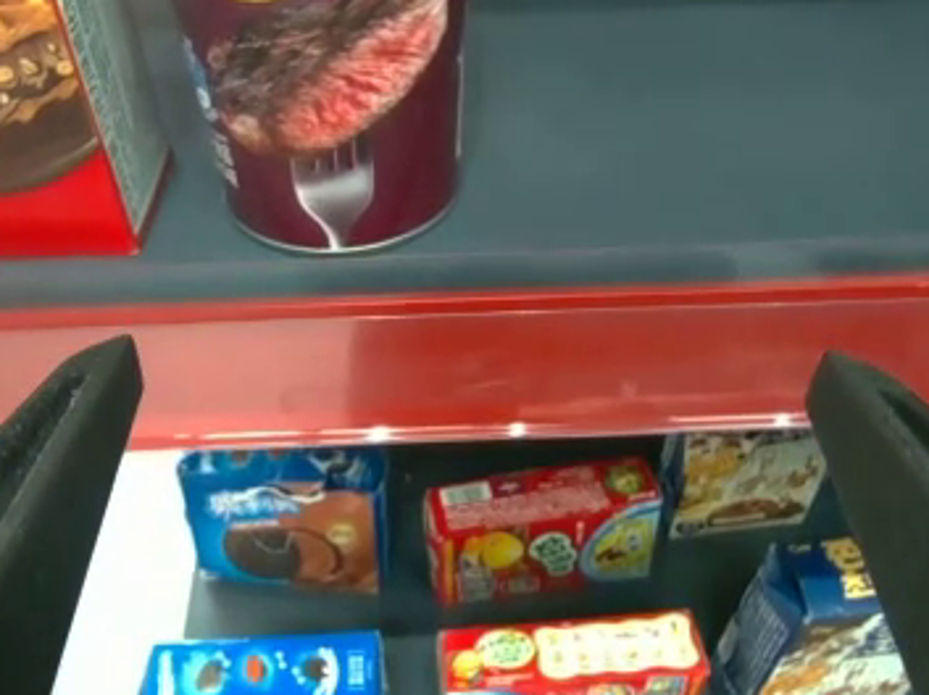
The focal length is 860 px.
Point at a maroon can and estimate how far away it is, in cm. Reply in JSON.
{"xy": [319, 17], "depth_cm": 17.8}
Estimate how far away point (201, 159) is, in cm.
24.6
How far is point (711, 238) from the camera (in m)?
0.225
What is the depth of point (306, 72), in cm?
18.7
